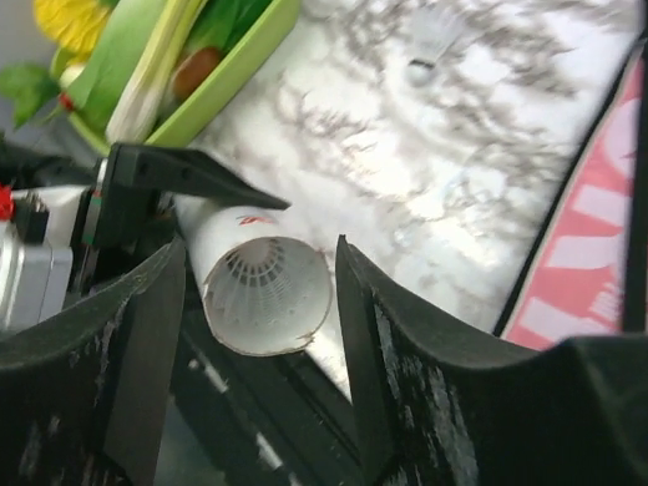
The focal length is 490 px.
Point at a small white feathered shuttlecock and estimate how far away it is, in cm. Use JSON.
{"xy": [438, 25], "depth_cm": 57.3}
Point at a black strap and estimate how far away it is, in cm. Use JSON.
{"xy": [639, 227], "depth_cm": 40.9}
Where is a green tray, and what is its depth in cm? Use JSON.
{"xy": [277, 21], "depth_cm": 60.4}
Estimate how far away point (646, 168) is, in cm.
42.1
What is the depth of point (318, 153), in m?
0.588
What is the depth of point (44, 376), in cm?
6.1
